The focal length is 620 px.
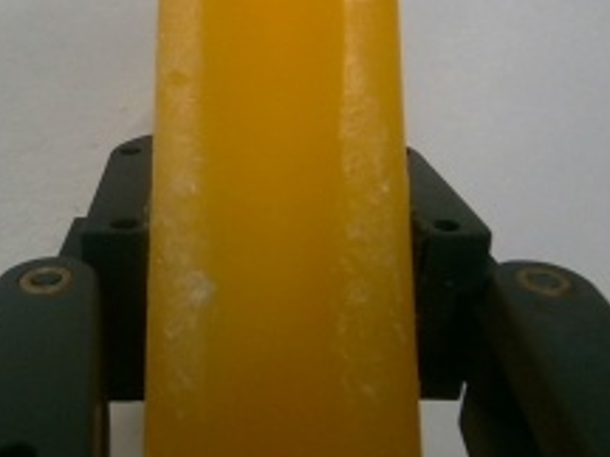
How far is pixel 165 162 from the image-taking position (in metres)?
0.076

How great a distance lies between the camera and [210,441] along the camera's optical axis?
7.0 centimetres

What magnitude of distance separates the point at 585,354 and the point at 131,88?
0.110m

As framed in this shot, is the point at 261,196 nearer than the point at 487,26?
Yes

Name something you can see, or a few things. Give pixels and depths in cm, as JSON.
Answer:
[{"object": "block", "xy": [278, 201], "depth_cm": 7.6}]

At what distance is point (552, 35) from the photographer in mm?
162

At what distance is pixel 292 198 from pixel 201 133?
1.4cm

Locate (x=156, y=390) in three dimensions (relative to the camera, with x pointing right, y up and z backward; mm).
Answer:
(-17, -19, -71)

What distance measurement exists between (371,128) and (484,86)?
0.088 metres

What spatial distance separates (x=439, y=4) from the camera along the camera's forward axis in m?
0.157

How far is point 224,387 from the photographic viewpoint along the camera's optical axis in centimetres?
7.1

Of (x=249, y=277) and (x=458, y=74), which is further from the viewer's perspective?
(x=458, y=74)

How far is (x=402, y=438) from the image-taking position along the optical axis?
72 millimetres

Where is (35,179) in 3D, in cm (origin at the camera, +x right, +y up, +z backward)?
(-6.1, 1.1, -13.3)

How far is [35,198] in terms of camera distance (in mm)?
132

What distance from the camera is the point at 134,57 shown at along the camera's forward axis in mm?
141
